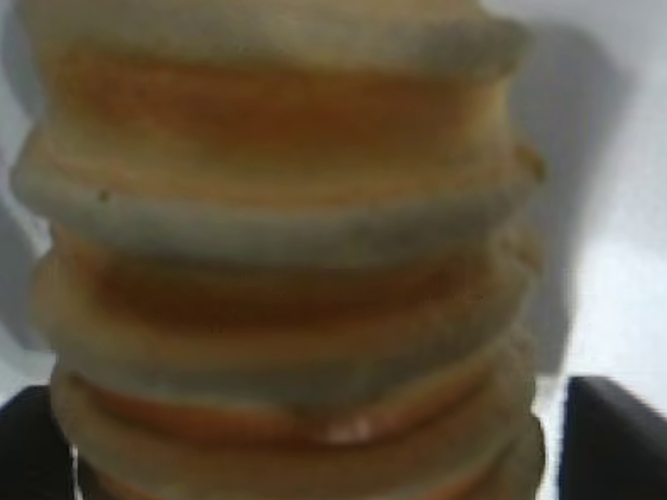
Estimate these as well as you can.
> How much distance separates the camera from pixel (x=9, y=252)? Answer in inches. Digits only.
4.8
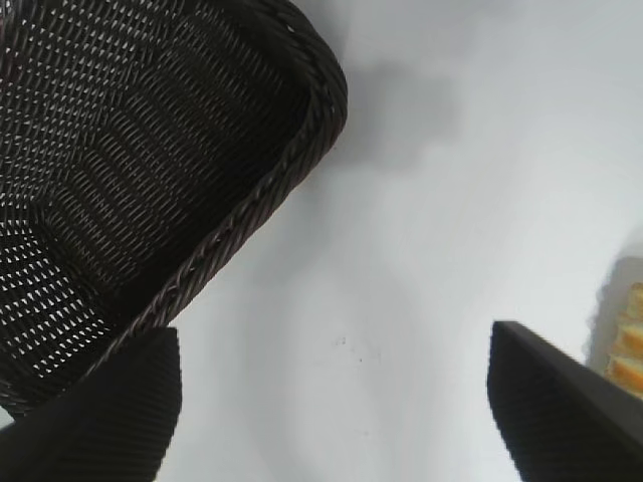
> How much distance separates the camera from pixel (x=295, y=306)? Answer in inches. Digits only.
13.0
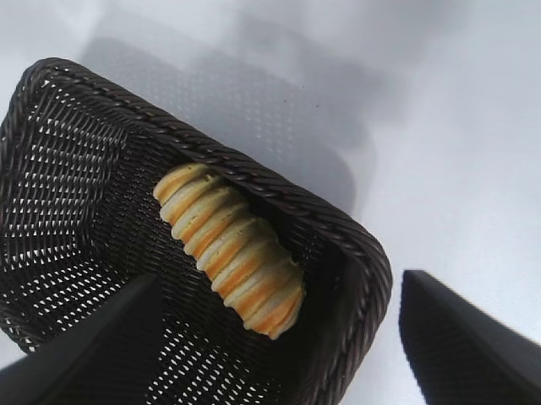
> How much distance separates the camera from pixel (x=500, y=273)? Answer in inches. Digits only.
11.2
